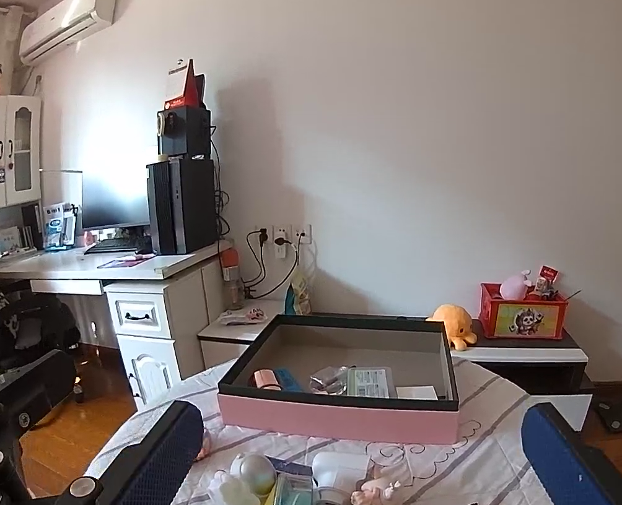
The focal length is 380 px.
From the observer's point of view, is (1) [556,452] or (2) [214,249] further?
(2) [214,249]

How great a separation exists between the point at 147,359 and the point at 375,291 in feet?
3.23

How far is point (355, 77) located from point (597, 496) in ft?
5.45

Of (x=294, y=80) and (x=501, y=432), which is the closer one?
(x=501, y=432)

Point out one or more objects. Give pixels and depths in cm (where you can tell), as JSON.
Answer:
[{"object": "monitor", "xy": [114, 208], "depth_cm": 170.7}, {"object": "desk", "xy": [134, 273], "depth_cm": 126.4}, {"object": "air conditioner", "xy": [68, 21]}]

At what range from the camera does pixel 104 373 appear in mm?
1975

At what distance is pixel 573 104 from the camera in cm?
127.7

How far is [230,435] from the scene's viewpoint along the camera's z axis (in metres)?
0.41

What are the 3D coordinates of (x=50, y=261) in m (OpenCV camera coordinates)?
(-1.351, 0.001, 1.637)

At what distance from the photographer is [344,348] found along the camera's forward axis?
62.2cm

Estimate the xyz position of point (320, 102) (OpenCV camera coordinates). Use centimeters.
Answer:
(2.7, -64.6, 155.3)

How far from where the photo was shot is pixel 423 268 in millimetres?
1555

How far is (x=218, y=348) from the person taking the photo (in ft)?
4.62

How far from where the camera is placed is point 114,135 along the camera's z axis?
1.84 m

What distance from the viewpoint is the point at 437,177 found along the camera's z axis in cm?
148.5

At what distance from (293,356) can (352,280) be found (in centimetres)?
105.9

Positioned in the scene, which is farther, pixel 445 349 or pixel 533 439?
pixel 445 349

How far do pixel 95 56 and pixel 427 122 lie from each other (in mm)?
1933
